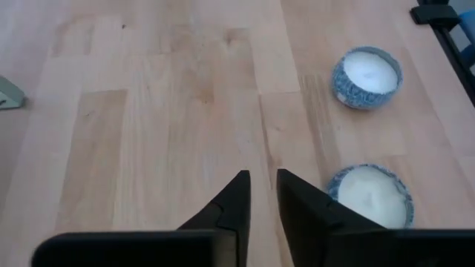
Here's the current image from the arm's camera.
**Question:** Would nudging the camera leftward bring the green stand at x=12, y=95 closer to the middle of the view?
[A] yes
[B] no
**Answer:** [A] yes

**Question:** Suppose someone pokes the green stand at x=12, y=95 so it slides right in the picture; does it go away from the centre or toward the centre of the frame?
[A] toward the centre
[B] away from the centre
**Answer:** [A] toward the centre

